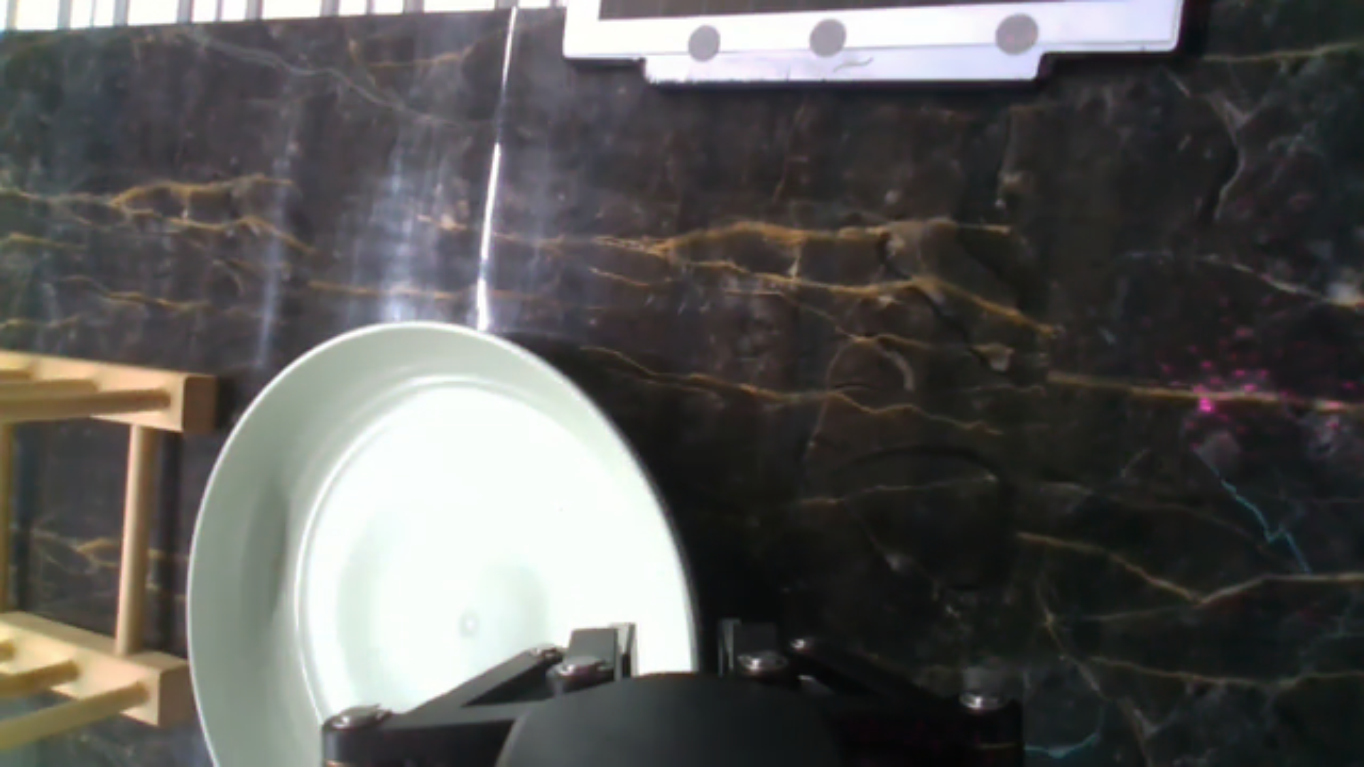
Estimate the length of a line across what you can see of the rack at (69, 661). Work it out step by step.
Real size ≈ 13.2 cm
Opposite edges: (108, 365), (108, 716)
Apparent size = 716 − 365 = 351 px
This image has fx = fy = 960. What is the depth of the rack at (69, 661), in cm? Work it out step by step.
Depth = focal length × real size ÷ apparent size = 960 × 13.2 ÷ 351 = 36.1 cm
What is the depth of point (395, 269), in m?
0.34
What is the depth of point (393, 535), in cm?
33.0
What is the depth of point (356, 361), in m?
0.31
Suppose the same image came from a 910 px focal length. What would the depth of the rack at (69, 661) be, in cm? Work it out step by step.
Depth = focal length × real size ÷ apparent size = 910 × 13.2 ÷ 351 = 34.2 cm
